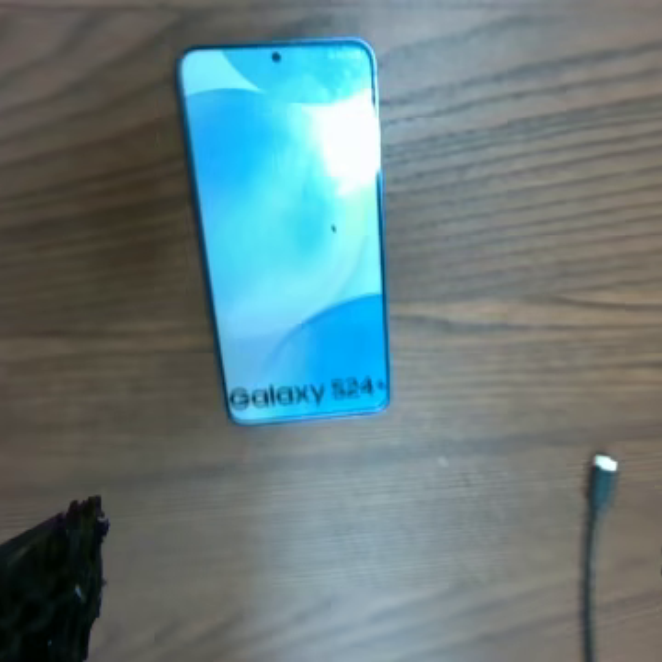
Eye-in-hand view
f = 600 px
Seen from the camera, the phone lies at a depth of 9.6 inches.
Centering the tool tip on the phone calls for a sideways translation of 1.7 inches left.
